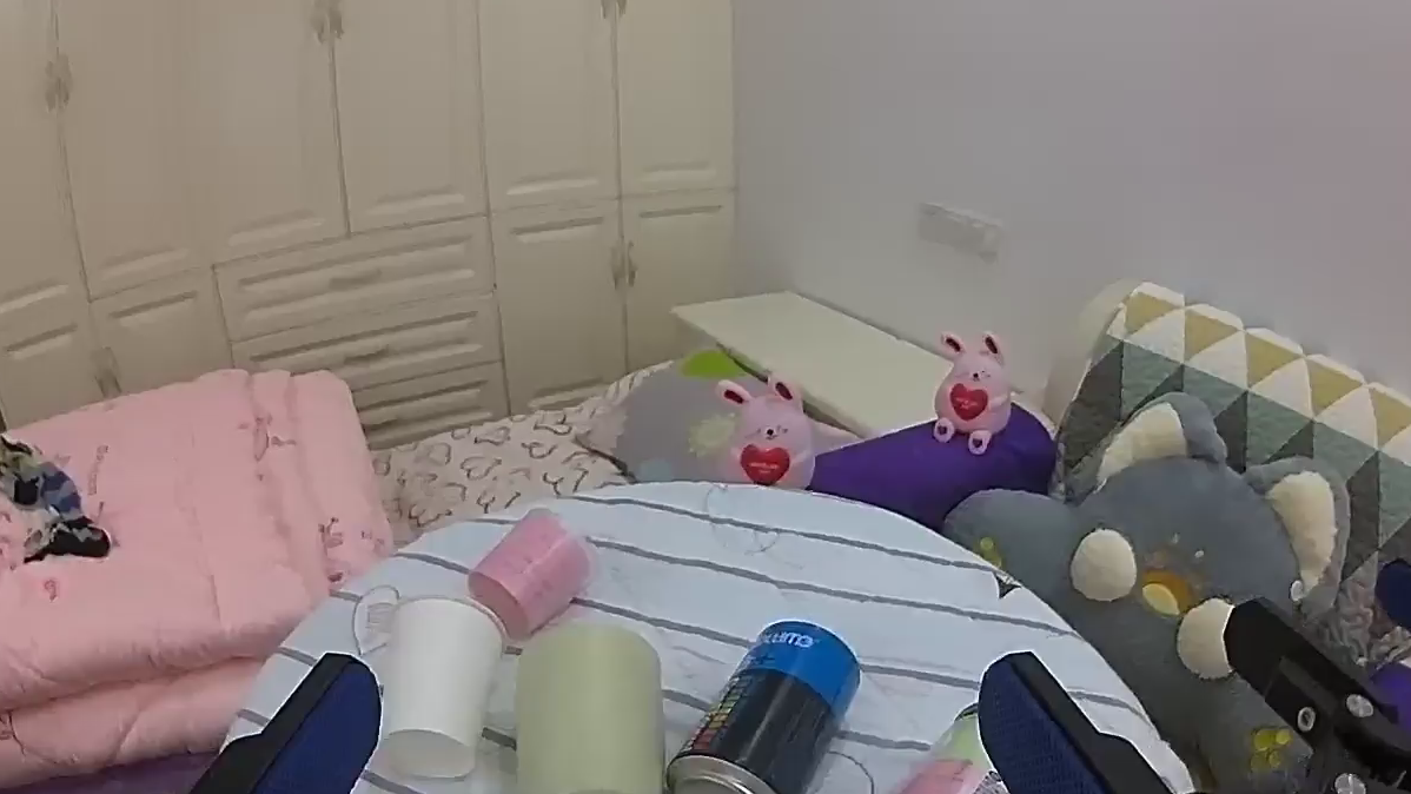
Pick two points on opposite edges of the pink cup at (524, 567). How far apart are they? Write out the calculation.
True span: about 5.9 cm
Edge pixels: (499, 542), (564, 607)
Span in the image = sqrt((564 - 499)^2 + (607 - 542)^2) = 92 px
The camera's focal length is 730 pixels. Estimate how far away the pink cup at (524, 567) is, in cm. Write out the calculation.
Distance = focal length * true span / span in the image = 730 * 5.9 / 92 = 46.8 cm
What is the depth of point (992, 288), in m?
1.38
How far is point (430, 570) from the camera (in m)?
0.52
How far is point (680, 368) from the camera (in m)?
1.59
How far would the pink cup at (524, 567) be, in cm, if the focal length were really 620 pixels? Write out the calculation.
Distance = focal length * true span / span in the image = 620 * 5.9 / 92 = 39.8 cm
